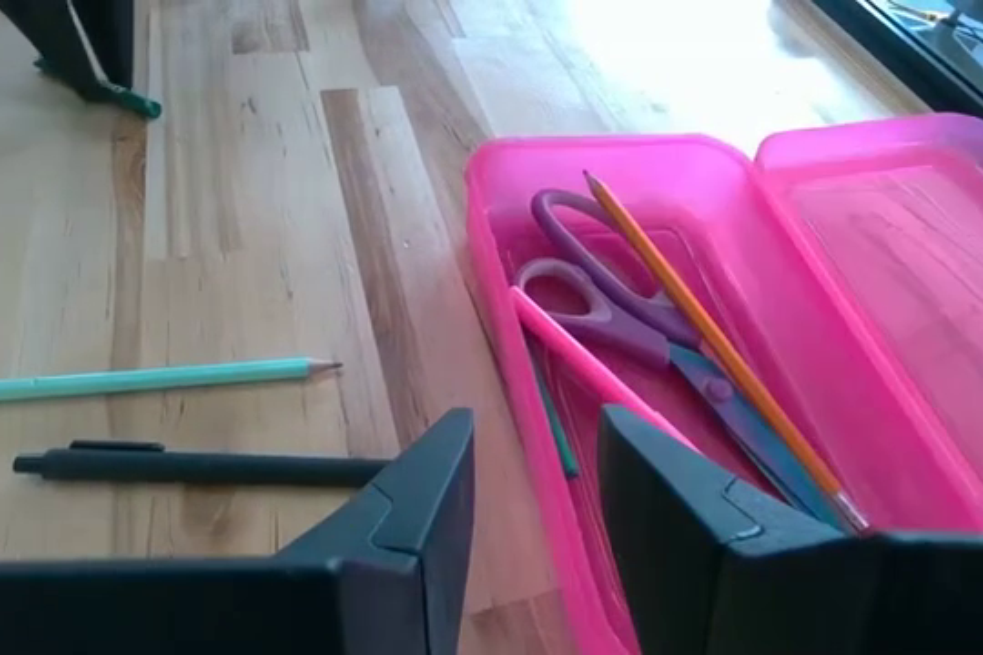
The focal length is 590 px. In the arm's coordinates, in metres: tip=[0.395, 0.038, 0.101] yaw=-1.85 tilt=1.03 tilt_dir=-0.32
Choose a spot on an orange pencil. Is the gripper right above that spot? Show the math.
Orange pencil: pixel (725, 346)
Spot straight below the gripper: (485, 583)
Error right in the image ~ 0.098 m
Error up in the image ~ 0.090 m
Image right, in the arm's axes = (cos(yaw), sin(yaw)) = (cos(-1.85), sin(-1.85)) = (-0.276, -0.961)
Image up, in the arm's axes = (-sin(yaw), cos(yaw)) = (0.961, -0.276)
Move = error right * image right + error up * image up = 0.098 * (-0.276, -0.961) + 0.090 * (0.961, -0.276) = (0.059, -0.119) m
Target = tip + move = (0.395, 0.038) + (0.059, -0.119) = (0.454, -0.081) m
Length of the move = sqrt(0.059**2 + (-0.119)**2) = 0.133 m
Lined up (within 0.02 m)? 0.133 >= 0.02, so no
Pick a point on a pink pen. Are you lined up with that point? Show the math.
Pink pen: pixel (592, 372)
Spot straight below the gripper: (485, 583)
Error right in the image ~ 0.040 m
Error up in the image ~ 0.074 m
Image right, in the arm's axes = (cos(yaw), sin(yaw)) = (cos(-1.85), sin(-1.85)) = (-0.276, -0.961)
Image up, in the arm's axes = (-sin(yaw), cos(yaw)) = (0.961, -0.276)
Move = error right * image right + error up * image up = 0.040 * (-0.276, -0.961) + 0.074 * (0.961, -0.276) = (0.060, -0.059) m
Target = tip + move = (0.395, 0.038) + (0.060, -0.059) = (0.455, -0.021) m
Length of the move = sqrt(0.060**2 + (-0.059)**2) = 0.084 m
Lined up (within 0.02 m)? 0.084 >= 0.02, so no
